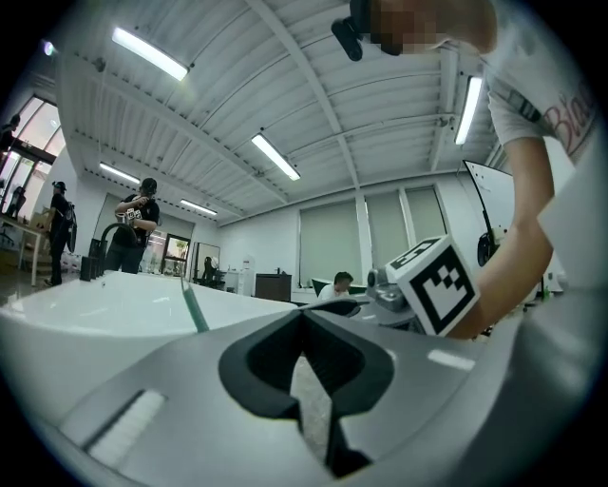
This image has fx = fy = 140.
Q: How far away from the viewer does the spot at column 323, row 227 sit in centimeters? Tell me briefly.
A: It's 343 cm away.
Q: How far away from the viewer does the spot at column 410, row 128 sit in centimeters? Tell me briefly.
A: It's 158 cm away.
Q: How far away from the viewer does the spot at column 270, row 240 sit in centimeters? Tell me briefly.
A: It's 393 cm away.
